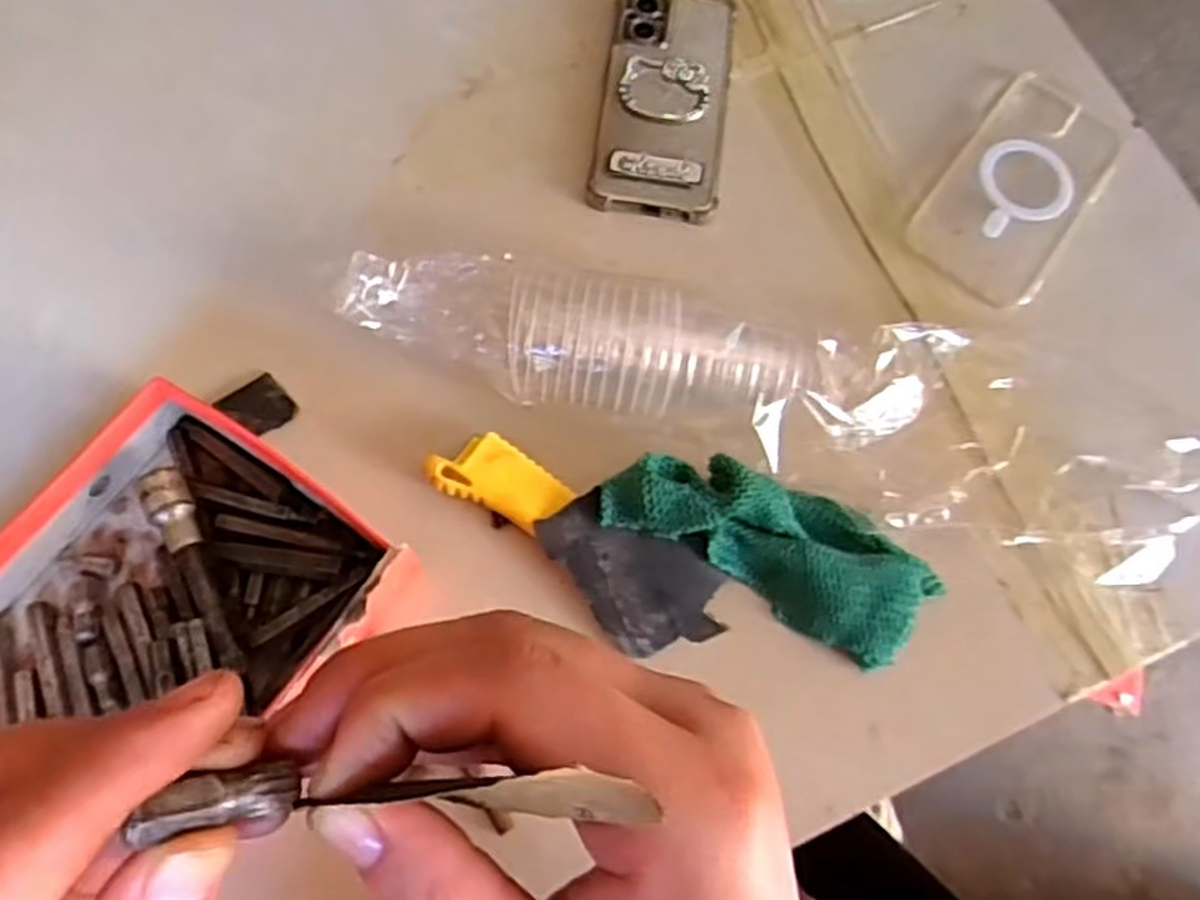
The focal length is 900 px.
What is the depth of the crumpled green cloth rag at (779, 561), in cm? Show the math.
Edges: (625, 468), (914, 628)
Physical size ~ 16.4 cm
Size in the image = sqrt((914 - 625)**2 + (628 - 468)**2) = 330 px
Depth = focal length * physical size / size in the image = 900 * 16.4 / 330 = 44.7 cm
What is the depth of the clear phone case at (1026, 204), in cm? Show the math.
Edges: (1078, 102), (949, 279)
Physical size ~ 13.4 cm
Size in the image = sqrt((1078 - 949)**2 + (279 - 102)**2) = 219 px
Depth = focal length * physical size / size in the image = 900 * 13.4 / 219 = 55.1 cm
